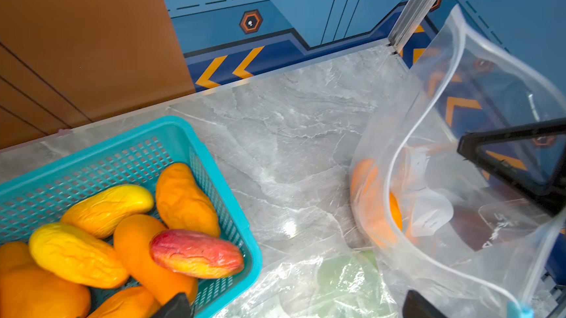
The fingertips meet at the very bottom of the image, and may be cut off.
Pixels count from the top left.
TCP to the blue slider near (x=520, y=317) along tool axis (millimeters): 26
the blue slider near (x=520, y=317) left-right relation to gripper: right
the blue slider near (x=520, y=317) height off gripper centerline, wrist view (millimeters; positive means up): -49
